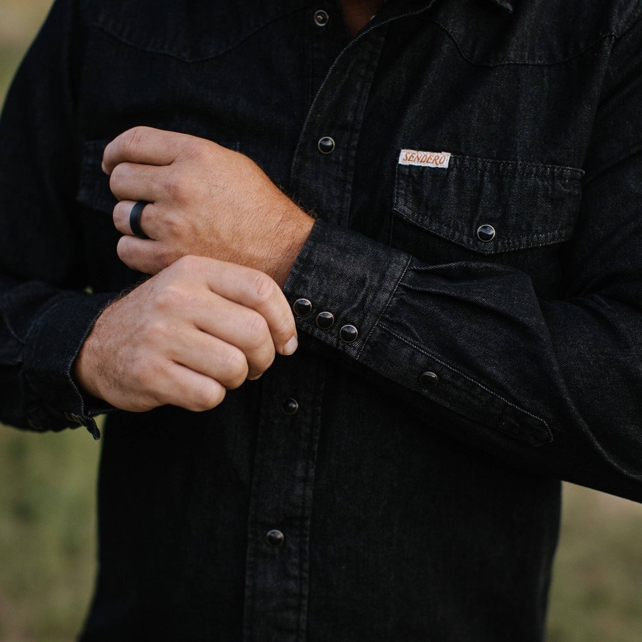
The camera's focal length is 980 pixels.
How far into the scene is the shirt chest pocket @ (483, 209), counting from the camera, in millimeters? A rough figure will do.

646 millimeters

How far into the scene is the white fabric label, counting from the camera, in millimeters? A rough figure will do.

649 millimeters

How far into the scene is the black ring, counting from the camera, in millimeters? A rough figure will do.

633 millimeters

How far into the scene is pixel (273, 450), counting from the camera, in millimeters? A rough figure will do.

668 millimeters

